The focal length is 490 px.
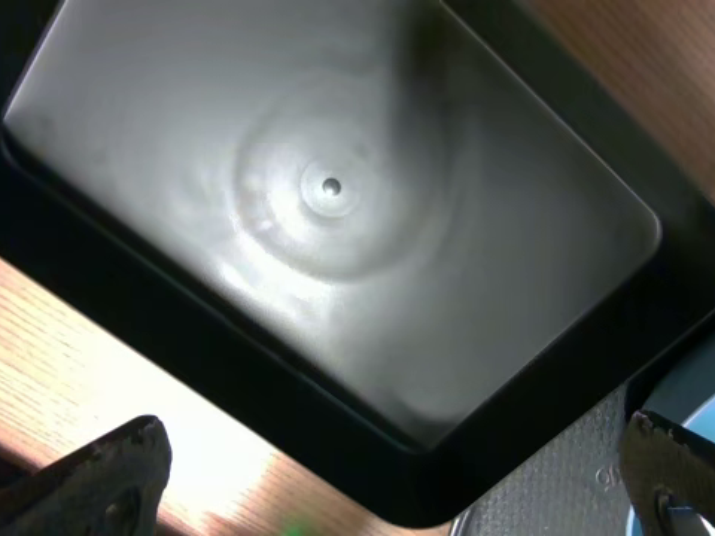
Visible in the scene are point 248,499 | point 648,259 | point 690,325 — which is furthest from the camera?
point 248,499

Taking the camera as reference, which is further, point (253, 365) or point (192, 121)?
point (253, 365)

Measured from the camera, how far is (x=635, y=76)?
7.17 inches

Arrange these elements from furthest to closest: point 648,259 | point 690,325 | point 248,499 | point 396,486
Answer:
point 248,499 > point 396,486 > point 648,259 > point 690,325

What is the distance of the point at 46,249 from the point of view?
0.703ft

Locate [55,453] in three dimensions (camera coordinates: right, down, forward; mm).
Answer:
(-171, 106, 287)

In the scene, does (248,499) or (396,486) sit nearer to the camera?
(396,486)

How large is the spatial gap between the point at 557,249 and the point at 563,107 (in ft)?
0.197

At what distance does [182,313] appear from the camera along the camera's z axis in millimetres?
233

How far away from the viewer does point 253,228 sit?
224 millimetres

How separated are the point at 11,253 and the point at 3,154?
5.4 cm

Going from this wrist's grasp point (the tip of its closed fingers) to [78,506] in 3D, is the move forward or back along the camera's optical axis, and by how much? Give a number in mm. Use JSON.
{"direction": "back", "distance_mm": 23}

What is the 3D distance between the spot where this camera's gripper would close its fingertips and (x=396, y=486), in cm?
15.6

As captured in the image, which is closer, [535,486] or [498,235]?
[498,235]

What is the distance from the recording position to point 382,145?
20.4 cm

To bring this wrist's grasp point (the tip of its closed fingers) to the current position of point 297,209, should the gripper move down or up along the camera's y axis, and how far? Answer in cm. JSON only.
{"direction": "up", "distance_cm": 6.0}

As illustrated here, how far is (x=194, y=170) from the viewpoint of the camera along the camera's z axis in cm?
21.9

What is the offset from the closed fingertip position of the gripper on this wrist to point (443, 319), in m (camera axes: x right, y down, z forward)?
(0.034, -0.010, 0.132)

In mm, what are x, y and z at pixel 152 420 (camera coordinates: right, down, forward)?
(-38, 29, 94)

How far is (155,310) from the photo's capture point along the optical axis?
22.6 cm

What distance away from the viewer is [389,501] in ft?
0.730

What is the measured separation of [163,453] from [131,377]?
185 millimetres

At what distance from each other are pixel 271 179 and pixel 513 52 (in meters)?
0.112

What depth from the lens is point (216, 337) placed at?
0.236 meters

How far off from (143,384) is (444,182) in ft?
0.618

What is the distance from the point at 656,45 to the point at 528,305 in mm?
117

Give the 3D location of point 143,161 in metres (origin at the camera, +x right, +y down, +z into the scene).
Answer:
(-0.094, -0.047, 0.221)
